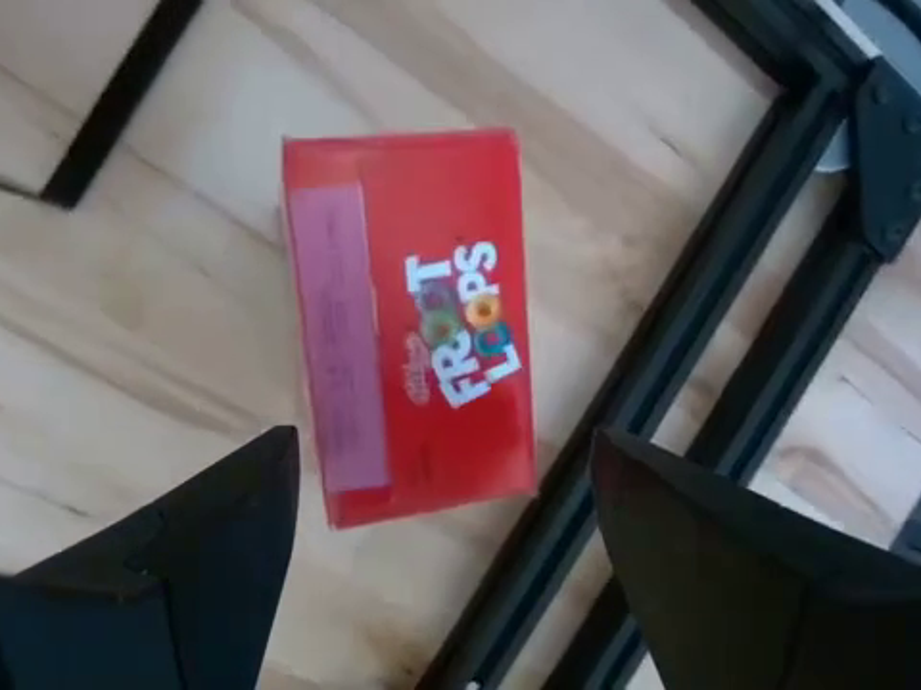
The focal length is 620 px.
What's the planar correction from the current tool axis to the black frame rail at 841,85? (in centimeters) The gripper should go 17.2 cm right and 6.9 cm up.
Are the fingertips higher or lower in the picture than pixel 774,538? In the picture, the fingertips appear higher than pixel 774,538.
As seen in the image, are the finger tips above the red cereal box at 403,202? No.
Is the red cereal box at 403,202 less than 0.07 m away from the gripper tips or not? Yes
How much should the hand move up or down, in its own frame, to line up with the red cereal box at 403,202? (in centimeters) The up/down offset of the red cereal box at 403,202 from the tool axis, in the end effector's frame, is 4.2 cm up.
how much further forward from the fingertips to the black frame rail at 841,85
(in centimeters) 17.5 cm ahead.
